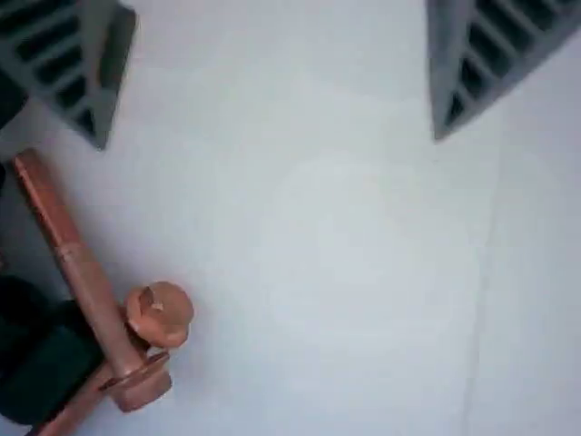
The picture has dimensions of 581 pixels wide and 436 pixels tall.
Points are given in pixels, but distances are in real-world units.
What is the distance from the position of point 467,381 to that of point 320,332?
0.081 meters

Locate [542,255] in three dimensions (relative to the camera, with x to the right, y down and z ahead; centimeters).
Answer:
(14.9, 2.4, 23.6)

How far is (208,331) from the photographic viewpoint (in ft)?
0.725

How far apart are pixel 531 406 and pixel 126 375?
0.202 meters

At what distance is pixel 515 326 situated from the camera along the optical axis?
0.739 feet

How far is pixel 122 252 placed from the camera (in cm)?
22.9

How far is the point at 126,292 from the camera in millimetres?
221

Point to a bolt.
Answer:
(68,246)

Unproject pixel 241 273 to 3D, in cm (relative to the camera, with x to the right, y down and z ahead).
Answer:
(-2.2, 3.4, 23.0)

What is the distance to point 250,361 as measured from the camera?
0.218 m

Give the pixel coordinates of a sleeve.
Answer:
(36, 368)

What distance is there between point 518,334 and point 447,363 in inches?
1.70

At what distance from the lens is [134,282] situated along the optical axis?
0.224 metres

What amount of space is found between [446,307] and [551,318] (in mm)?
58

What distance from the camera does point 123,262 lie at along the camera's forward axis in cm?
22.8

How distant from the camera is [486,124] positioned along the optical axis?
25.4cm
